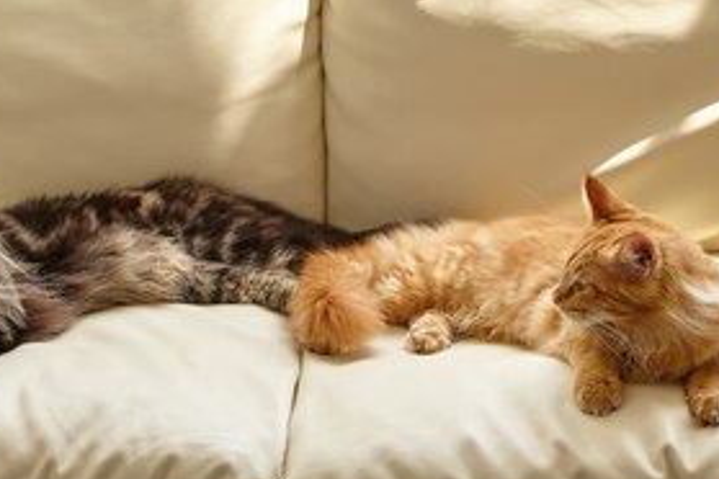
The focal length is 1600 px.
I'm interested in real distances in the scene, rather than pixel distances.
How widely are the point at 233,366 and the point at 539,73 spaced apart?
0.66 m

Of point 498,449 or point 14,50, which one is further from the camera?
point 14,50

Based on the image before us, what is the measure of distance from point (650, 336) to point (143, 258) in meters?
0.77

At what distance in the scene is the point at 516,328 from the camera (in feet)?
7.22

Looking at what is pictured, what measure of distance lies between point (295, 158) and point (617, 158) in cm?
50

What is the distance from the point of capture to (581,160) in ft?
7.96

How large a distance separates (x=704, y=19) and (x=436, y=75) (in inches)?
15.7

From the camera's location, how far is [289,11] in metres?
2.52

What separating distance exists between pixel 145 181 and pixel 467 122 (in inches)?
20.3

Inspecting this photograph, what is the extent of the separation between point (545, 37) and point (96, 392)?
862mm

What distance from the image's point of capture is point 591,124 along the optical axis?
2408 millimetres

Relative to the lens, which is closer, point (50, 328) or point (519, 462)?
point (519, 462)

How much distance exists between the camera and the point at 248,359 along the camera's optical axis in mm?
2156

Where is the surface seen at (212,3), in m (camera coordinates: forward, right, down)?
(2.48, -0.23, -0.36)

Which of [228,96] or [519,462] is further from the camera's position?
[228,96]

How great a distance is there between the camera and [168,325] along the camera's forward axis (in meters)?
2.25

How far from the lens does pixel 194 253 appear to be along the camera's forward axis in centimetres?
239

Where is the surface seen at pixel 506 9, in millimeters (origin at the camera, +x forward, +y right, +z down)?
(2394, 217, -341)

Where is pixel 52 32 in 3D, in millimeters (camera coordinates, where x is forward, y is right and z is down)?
(2483, -475, -321)

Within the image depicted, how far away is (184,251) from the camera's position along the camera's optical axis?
2387 millimetres

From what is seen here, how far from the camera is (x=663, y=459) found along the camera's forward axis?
6.16ft
